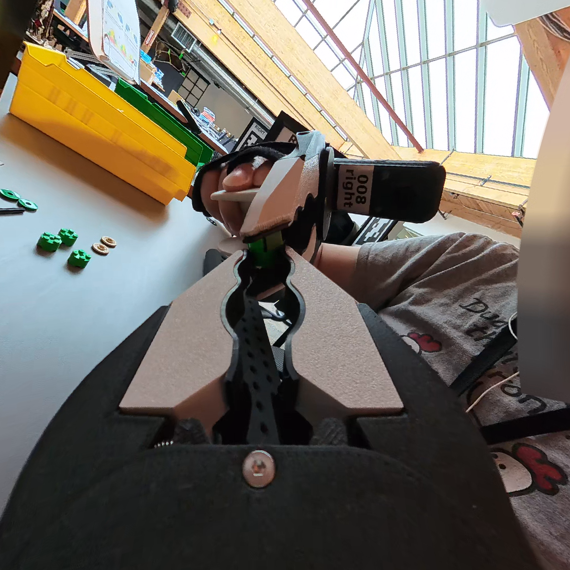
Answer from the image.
<question>Work out how far the table at 44,338 is from pixel 187,355. Tell me briefly.</question>
<answer>Somewhere around 17.2 cm.</answer>
<question>Which object, the table at 44,338 or pixel 197,271, has more distance to the camera? Answer in a sentence.</question>
<answer>It's pixel 197,271.</answer>
<question>From this vantage point, how far off is pixel 162,246? Tell me briefly.</question>
<answer>Maybe 40.2 cm.</answer>
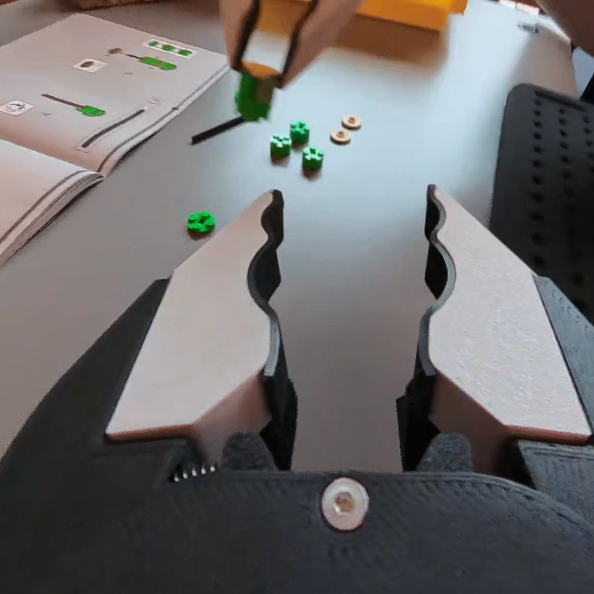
<question>Work out how far pixel 423,11 is from the grey table at 344,266. Tell me briefly.</question>
<answer>Somewhere around 40.7 cm.</answer>
<question>Which object, pixel 433,161 or the grey table at 344,266, has more distance to the camera? Answer in a sentence.</question>
<answer>It's pixel 433,161.</answer>
<question>From this vantage point, how far off is pixel 332,460? Tell me briefly.</question>
<answer>Maybe 18.6 cm.</answer>
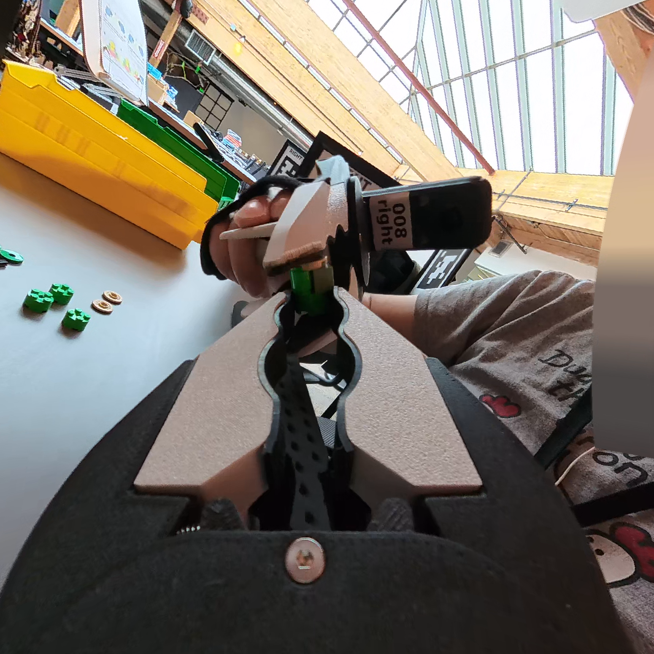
<question>Work out how far the yellow bin at 99,155 is from the grey table at 20,422. Tell me briefly.</question>
<answer>Somewhere around 42.6 cm.</answer>
<question>Which object, the grey table at 20,422 or the yellow bin at 99,155, has more distance to the camera? Answer in a sentence.</question>
<answer>It's the yellow bin.</answer>
<question>From this vantage point, how far off is pixel 384,540? Tell me briefly.</question>
<answer>Maybe 5.3 cm.</answer>
